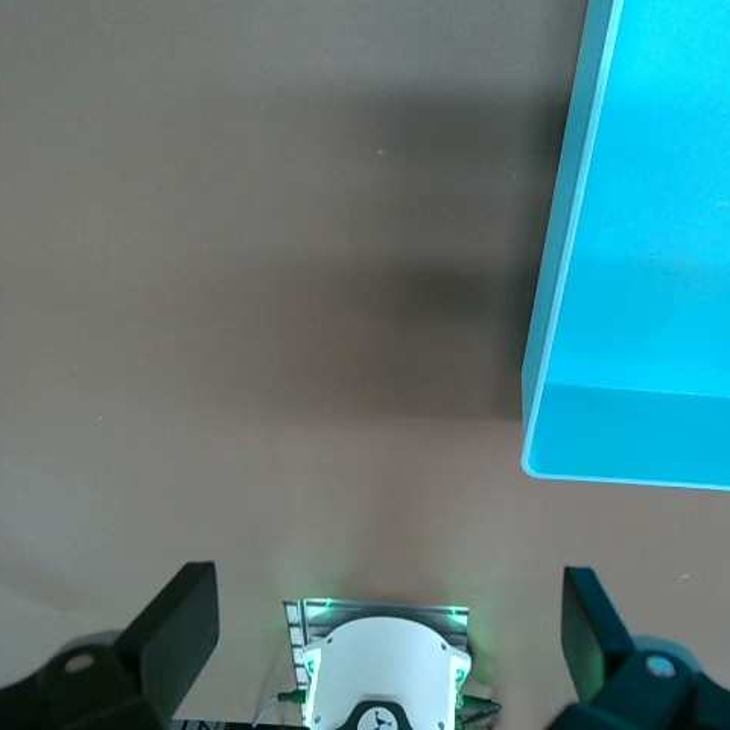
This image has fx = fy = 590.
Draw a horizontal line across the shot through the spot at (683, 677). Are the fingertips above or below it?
Above

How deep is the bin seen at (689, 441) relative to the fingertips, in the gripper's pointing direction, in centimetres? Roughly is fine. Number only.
25

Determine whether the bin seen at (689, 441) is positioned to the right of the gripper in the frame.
Yes

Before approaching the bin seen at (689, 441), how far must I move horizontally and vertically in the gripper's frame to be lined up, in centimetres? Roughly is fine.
20 right, then 2 down

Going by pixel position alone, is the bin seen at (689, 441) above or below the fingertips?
Above

